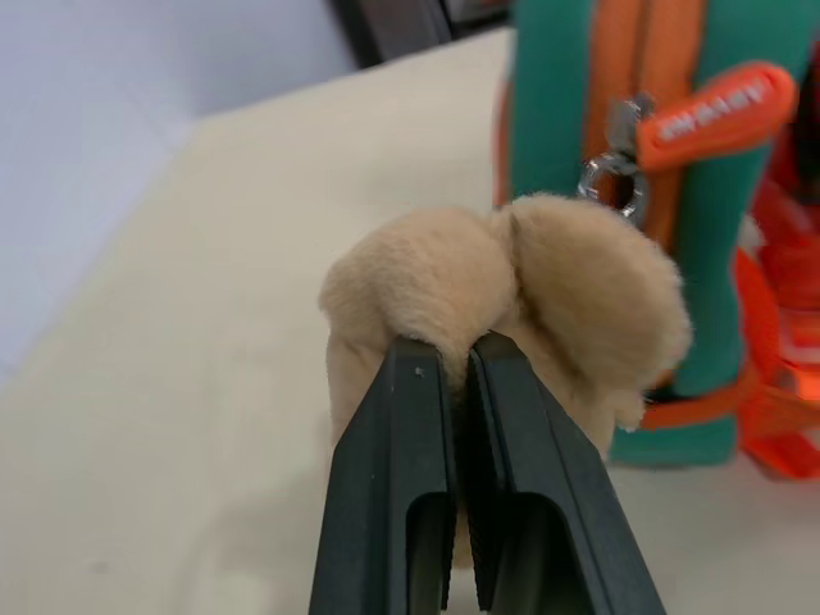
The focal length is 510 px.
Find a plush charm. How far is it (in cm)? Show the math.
Location: (551, 272)
Endpoints: (325, 314), (690, 329)
Size in pixels = √((690 - 325)² + (329 - 314)²) = 365 px
Physical size ≈ 7.3 cm
Depth = focal length × physical size / size in pixels = 510 × 7.3 / 365 = 10.2 cm
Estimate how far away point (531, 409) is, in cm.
7.1
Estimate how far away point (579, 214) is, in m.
0.10
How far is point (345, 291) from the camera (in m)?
0.10
